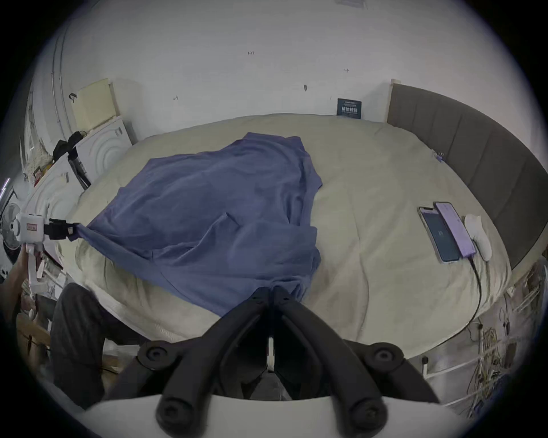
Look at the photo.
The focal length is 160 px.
Is the distance from the camera to point 398,313 smaller than the distance from the camera to point 270,184? yes
Is the distance from the camera to point 320,248 smaller than the distance from the camera to point 351,157? yes
Is the distance from the camera to point 353,184 smaller than the distance from the camera to point 281,92? yes
I'd like the distance from the camera to point 205,281. Give it in mm. Tell me briefly. Close to 188 mm.
Find the distance between point 205,281 and point 351,157. Give it in mm. Answer in a sentence. I get 455 mm.
